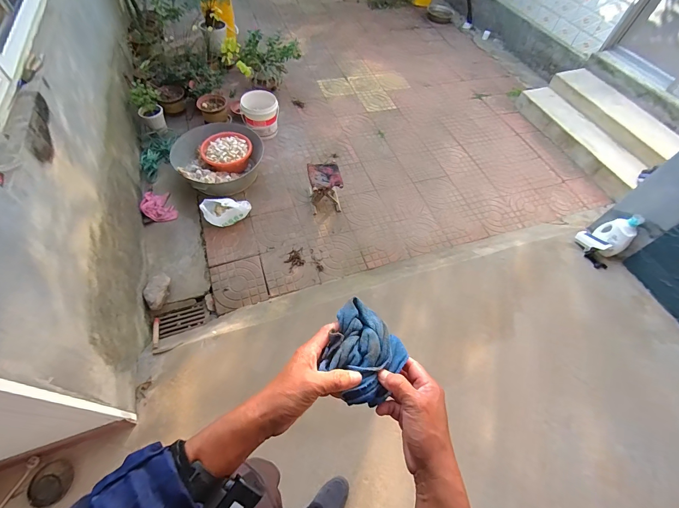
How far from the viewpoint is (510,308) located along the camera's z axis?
1.724 meters

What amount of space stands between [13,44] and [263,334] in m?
1.504

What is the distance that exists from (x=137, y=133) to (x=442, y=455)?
2806 millimetres

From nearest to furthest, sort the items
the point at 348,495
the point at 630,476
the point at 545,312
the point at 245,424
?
the point at 245,424 < the point at 348,495 < the point at 630,476 < the point at 545,312

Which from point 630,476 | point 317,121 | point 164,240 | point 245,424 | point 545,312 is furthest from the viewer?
point 317,121

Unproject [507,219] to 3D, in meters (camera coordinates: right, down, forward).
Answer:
(1.205, -0.249, 2.243)

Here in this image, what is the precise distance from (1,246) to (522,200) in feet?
9.094

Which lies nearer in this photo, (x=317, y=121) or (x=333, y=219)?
(x=333, y=219)

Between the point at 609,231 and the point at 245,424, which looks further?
the point at 609,231

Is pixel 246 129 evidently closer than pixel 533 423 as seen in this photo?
No

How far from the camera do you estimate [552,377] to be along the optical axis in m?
1.465

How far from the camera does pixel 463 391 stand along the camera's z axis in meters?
1.473

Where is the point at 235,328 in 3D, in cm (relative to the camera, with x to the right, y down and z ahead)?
(-50.3, 36.1, 151.3)

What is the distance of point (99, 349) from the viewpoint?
3.655 feet

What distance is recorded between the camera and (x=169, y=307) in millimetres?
1689

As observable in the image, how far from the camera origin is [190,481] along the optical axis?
308 mm

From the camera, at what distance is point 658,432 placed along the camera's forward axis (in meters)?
1.419

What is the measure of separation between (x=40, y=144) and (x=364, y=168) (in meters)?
1.812

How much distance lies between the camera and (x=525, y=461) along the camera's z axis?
1.328 metres

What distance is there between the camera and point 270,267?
185.7 cm

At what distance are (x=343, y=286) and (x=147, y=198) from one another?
1404 mm

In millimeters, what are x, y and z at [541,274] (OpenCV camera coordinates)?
(1233, 128, 1905)

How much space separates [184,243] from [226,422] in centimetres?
179.2
